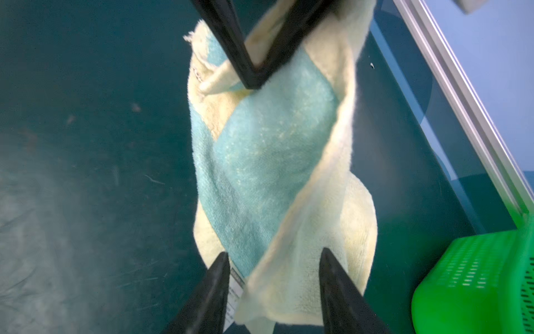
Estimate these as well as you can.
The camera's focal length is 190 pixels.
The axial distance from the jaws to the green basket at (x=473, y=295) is 41 millimetres.
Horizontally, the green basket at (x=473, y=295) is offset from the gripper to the right.
